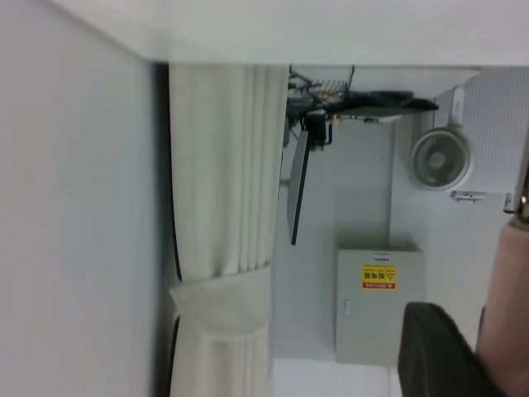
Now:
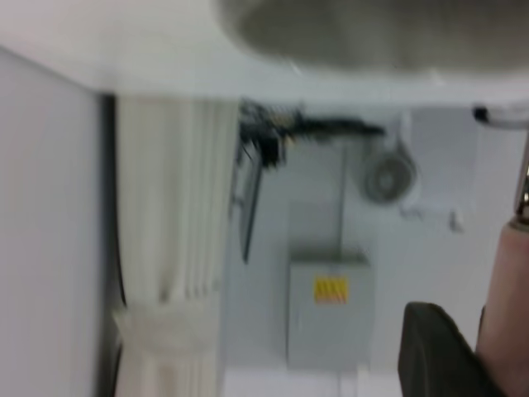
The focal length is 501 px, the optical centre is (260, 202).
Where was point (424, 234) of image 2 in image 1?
[478, 217]
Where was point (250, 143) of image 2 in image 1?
[296, 122]
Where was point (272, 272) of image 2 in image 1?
[319, 258]
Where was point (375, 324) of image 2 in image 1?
hidden
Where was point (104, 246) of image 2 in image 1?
[158, 221]
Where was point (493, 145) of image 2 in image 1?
out of view
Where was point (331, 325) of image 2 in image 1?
[381, 312]
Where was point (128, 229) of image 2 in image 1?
[181, 203]
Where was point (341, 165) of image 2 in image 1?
[389, 147]
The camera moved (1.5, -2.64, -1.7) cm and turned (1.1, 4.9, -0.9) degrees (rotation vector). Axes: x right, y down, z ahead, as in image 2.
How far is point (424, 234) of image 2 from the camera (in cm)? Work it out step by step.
In image 1: (478, 217)
Lens distortion: small
Corrected for the turn = (478, 217) rotated by (-1.1, -4.9, 0.9) degrees = (429, 229)
Parallax in x = 429 − 424 = 5 px, too small to triangulate
Depth ≈ 287.3 cm
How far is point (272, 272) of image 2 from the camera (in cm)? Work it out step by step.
In image 1: (319, 258)
Lens distortion: small
Corrected for the turn = (319, 258) rotated by (-1.1, -4.9, 0.9) degrees = (275, 268)
Parallax in y = 268 − 272 = -4 px, too small to triangulate
Depth ≈ 299.9 cm
